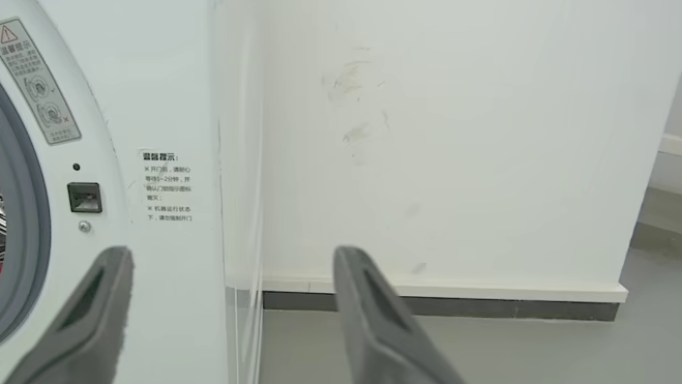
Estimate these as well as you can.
1. Does the point at (76,11) appear deeper in the image than the point at (286,187)?
no
2. Not the pixel distance, the real one: how far is the point at (286,187) from the point at (665,155) (mm)? Number only.
1105
3. How far is the point at (57,45) from where the picture was taken (mm)? Number only.
288
4. Give the depth of the point at (456,285) relative to the camera. In mm, please. Number only.
1042
5. Quick check: how far is the point at (397,122) from the point at (57,45) (mm)? Number only.
691
6. Check which of the point at (665,155) and the point at (397,122) is farther from the camera.
point at (665,155)
